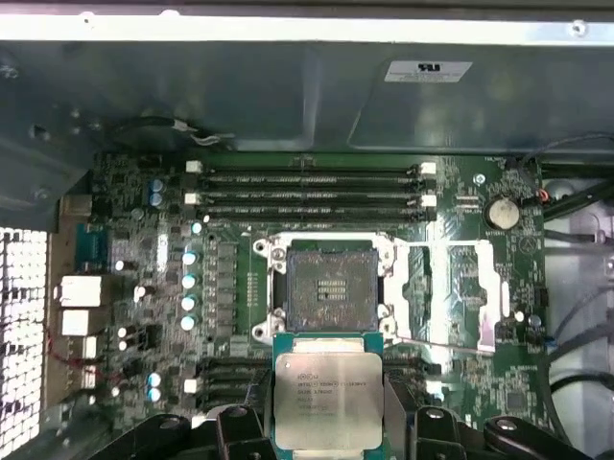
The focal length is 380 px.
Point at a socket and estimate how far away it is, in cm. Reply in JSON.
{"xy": [330, 287], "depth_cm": 24.8}
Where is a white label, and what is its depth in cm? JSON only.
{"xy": [426, 69], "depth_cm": 14.4}
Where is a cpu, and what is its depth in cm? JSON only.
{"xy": [326, 398], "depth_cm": 15.0}
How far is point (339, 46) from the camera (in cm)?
11.1
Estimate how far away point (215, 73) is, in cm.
15.3
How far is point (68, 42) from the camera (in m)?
0.11
